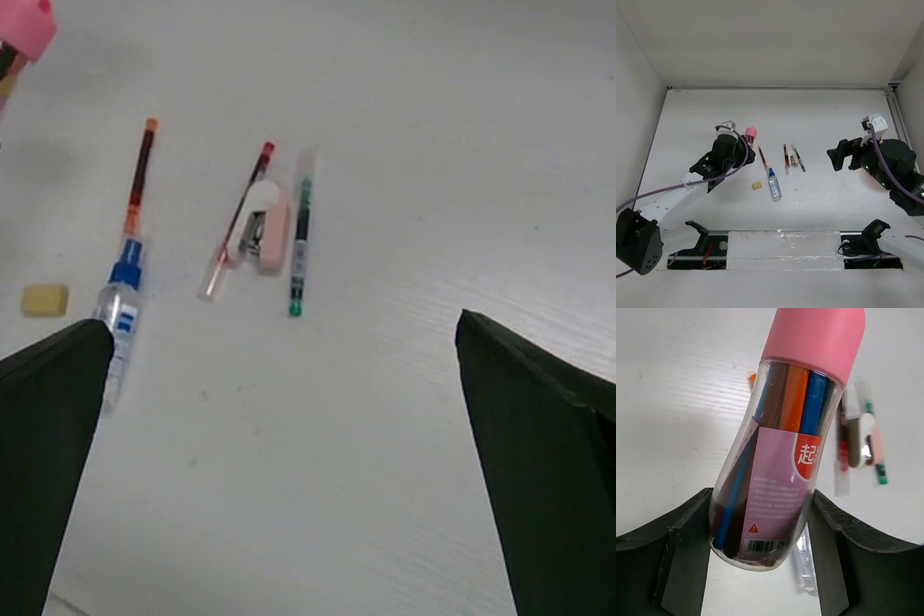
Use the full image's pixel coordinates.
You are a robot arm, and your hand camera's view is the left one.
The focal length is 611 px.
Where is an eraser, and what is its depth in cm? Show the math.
Location: (45, 297)
Opposite edges: (20, 301), (67, 301)
Apparent size = 67 - 20 = 47 px
Real size ~ 3.9 cm
Distance = focal length * real size / apparent size = 611 * 3.9 / 47 = 50.7 cm
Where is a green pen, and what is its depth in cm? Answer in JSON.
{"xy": [301, 240], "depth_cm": 47.3}
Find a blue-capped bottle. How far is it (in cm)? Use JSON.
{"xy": [120, 316], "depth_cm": 45.3}
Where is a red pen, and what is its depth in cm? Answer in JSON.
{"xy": [142, 177], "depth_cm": 51.7}
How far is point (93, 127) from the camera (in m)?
0.547
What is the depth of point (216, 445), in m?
0.431
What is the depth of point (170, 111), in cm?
54.1
